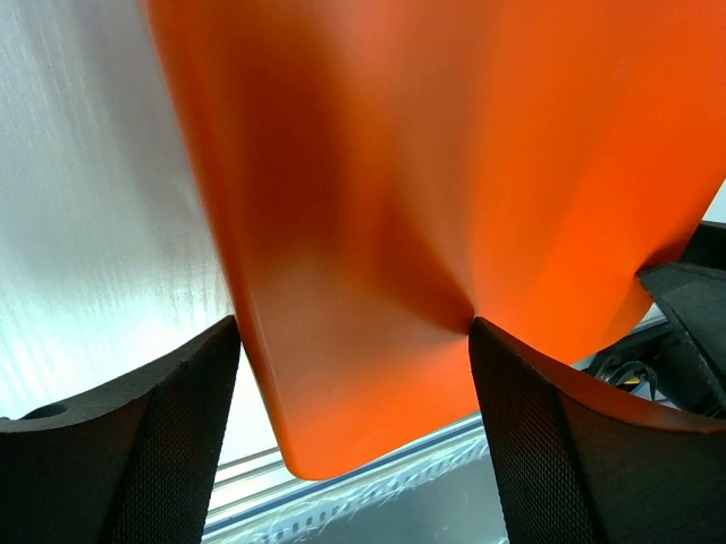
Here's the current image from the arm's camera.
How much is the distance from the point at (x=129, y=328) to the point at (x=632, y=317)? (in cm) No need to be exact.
It comes to 21 cm.

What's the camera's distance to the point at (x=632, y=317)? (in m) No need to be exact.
Roughly 0.20 m.

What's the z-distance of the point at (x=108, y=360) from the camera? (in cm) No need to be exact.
Maybe 17 cm.

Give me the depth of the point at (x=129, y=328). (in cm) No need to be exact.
It's about 16 cm away.

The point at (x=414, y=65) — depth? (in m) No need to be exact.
The depth is 0.09 m.

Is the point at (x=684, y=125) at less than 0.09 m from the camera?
No

